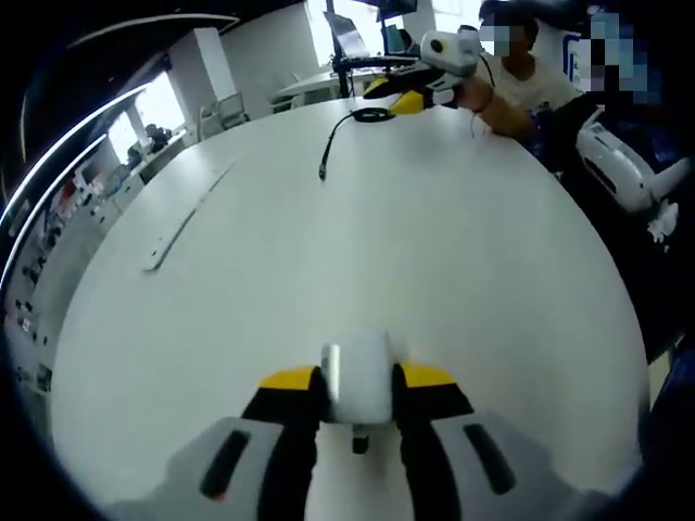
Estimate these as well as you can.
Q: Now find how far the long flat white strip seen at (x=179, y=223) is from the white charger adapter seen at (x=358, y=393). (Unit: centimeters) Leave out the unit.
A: 38.1
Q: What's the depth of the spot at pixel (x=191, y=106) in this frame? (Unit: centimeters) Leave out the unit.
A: 284.1
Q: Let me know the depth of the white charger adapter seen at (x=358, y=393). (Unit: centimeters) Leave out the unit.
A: 8.7
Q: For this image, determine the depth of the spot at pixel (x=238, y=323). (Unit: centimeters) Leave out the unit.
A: 16.6
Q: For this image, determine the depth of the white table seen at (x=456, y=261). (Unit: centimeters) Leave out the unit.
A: 17.2
